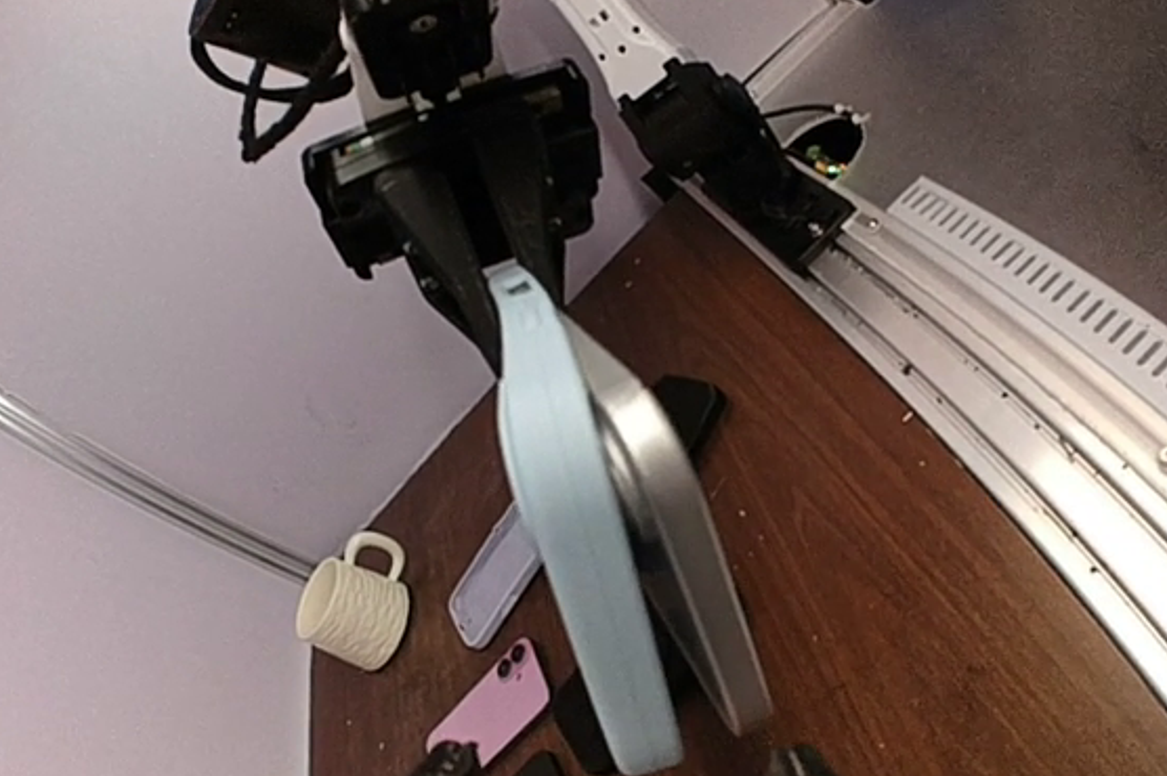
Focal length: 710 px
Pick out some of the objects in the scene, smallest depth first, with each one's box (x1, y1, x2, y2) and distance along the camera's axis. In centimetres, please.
pink smartphone: [426, 638, 550, 770], 49.2 cm
black smartphone: [653, 375, 728, 464], 50.4 cm
white mug: [296, 533, 411, 671], 62.6 cm

